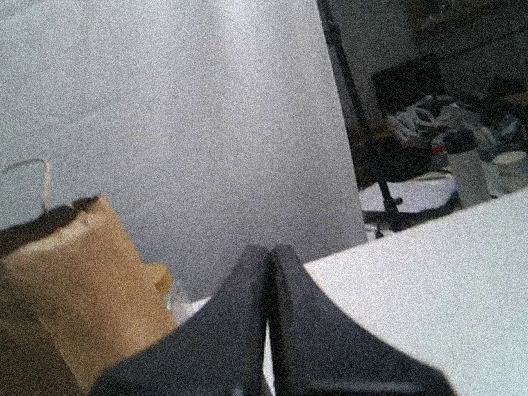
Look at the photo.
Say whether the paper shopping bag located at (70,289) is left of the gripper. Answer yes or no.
yes
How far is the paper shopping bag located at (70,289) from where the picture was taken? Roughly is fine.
The depth is 26 cm.
